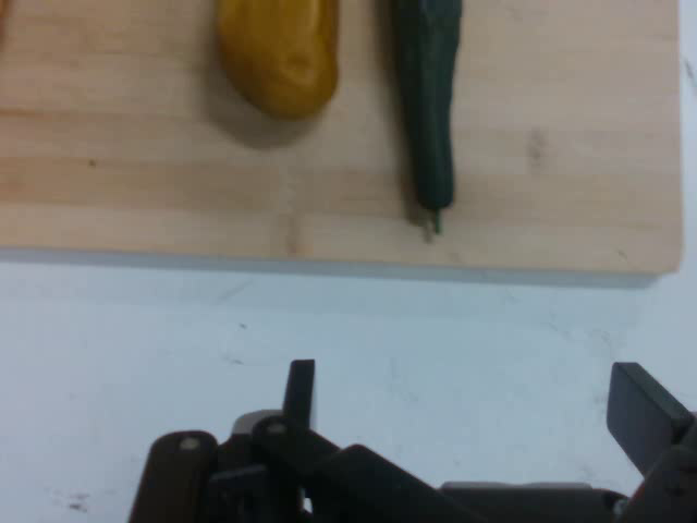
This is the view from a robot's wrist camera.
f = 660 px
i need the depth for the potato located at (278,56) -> 28.6 cm, roughly.
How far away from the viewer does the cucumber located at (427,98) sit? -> Estimated at 30.6 cm.
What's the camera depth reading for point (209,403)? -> Its depth is about 32.4 cm.
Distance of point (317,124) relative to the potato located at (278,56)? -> Just about 5.1 cm.
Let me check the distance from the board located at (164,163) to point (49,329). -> 10.0 cm or so.
